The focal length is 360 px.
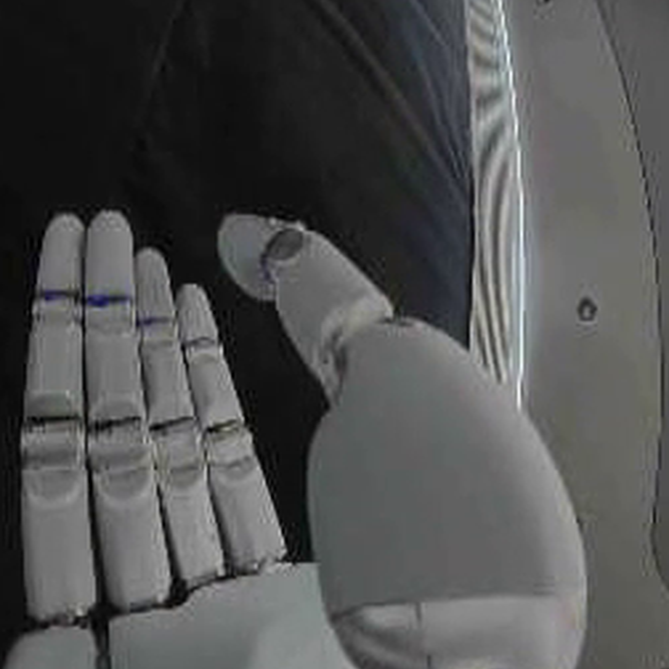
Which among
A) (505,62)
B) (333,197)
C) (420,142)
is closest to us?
(333,197)

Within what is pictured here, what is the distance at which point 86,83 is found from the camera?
41.4cm

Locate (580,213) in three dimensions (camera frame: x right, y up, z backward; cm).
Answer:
(103.0, 41.0, -130.6)

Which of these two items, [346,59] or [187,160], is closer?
[187,160]

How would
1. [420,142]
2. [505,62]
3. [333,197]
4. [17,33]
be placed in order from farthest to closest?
1. [505,62]
2. [420,142]
3. [333,197]
4. [17,33]

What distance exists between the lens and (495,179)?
1.455 meters

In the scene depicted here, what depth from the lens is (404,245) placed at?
1000 millimetres

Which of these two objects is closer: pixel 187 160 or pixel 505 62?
pixel 187 160

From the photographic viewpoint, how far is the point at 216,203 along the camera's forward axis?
0.582m

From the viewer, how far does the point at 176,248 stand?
528 mm

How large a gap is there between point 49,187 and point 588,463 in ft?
5.609

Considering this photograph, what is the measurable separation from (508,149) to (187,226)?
5.132 ft

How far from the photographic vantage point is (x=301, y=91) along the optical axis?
733 mm

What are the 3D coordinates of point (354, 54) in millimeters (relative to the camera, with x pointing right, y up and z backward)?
(68, 605, -876)

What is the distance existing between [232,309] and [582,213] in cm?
144.7

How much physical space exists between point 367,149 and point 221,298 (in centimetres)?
53.5

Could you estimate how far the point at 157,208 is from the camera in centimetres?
50.6

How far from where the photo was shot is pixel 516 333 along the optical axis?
1486 mm

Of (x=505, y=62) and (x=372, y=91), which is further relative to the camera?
(x=505, y=62)

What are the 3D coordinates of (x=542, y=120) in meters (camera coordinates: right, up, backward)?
(0.979, 0.794, -1.441)

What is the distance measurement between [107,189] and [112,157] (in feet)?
0.139

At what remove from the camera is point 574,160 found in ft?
4.332

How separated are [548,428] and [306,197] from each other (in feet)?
4.147
